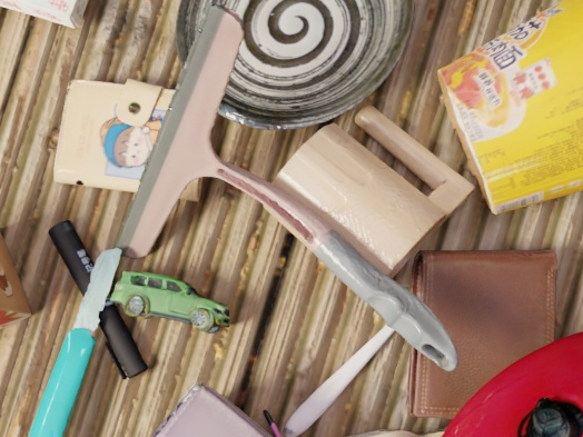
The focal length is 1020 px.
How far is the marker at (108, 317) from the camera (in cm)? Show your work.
Edges: (58, 222), (137, 376)
Actual size parallel to the image plane ≈ 13.2 cm
Apparent size = √((137 - 58)² + (376 - 222)²) = 173 px
Depth = focal length · actual size / apparent size = 1020 · 13.2 / 173 = 77.8 cm
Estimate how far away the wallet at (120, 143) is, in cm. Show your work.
Edges: (129, 79), (102, 189)
Actual size parallel to the image plane ≈ 8.7 cm
Apparent size = √((129 - 102)² + (189 - 79)²) = 113 px
Depth = focal length · actual size / apparent size = 1020 · 8.7 / 113 = 78.5 cm
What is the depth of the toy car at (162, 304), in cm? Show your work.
Edges: (111, 291), (230, 317)
Actual size parallel to the image plane ≈ 9.1 cm
Apparent size = √((230 - 111)² + (317 - 291)²) = 122 px
Depth = focal length · actual size / apparent size = 1020 · 9.1 / 122 = 76.1 cm
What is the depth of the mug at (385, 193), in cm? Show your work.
Edges: (314, 133), (430, 231)
Actual size parallel to the image plane ≈ 10.9 cm
Apparent size = √((430 - 314)² + (231 - 133)²) = 152 px
Depth = focal length · actual size / apparent size = 1020 · 10.9 / 152 = 73.1 cm
